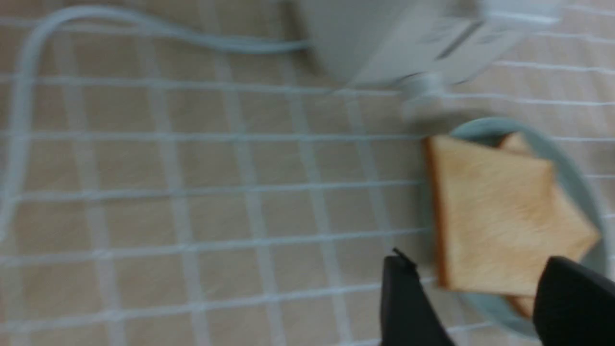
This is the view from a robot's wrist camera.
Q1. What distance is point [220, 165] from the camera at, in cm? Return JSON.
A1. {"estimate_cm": 29.9}

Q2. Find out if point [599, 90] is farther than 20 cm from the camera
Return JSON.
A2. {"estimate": true}

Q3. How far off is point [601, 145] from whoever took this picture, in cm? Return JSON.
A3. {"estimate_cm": 50.6}

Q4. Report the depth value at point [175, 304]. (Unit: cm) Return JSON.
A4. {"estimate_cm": 26.5}

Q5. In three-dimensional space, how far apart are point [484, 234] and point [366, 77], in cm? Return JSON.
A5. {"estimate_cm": 15.5}

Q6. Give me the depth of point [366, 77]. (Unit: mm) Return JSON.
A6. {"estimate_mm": 296}

